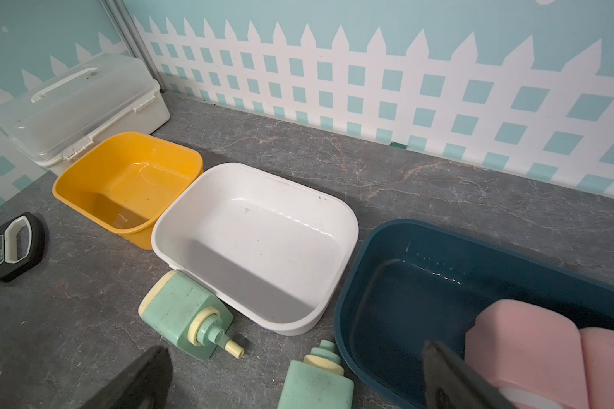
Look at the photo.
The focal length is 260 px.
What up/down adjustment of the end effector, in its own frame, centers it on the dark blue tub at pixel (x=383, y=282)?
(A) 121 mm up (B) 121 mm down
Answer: (B)
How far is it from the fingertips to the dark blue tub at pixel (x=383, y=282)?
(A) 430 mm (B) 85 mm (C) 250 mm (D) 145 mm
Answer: (C)
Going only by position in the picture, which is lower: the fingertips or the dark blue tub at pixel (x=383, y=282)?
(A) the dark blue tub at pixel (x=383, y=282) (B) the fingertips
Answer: (B)
